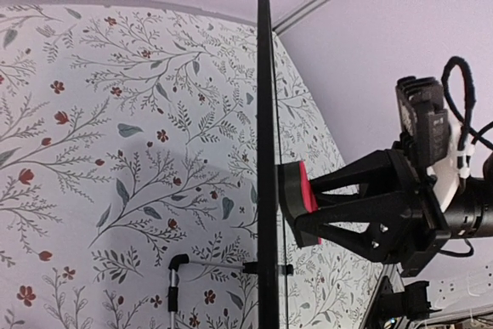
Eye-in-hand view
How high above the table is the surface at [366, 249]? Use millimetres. Its height is 189 millimetres.
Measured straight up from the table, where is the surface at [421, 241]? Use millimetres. Its height is 234 millimetres.
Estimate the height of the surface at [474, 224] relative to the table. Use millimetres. Its height is 273 millimetres.
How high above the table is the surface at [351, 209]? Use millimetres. Its height is 197 millimetres.
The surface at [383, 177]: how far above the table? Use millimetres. Its height is 215 millimetres.
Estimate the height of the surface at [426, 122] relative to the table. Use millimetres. It's 267 millimetres up.
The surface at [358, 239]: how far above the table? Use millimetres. It's 184 millimetres up.
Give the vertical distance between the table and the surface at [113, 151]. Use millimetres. It's 0 millimetres up.
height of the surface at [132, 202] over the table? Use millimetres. It's 0 millimetres up.
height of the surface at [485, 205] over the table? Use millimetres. It's 287 millimetres up.
